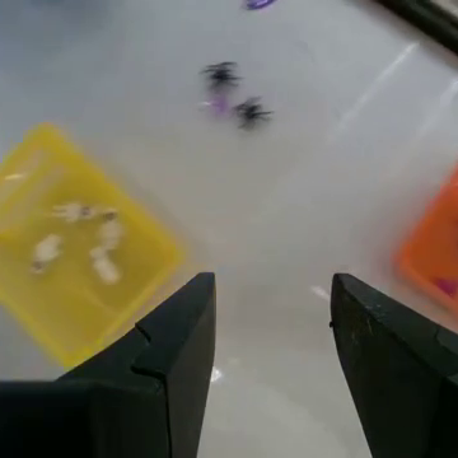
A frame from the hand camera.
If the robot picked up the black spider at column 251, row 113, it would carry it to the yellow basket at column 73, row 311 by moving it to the left in the frame.
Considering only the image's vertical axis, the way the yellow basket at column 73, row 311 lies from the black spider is down.
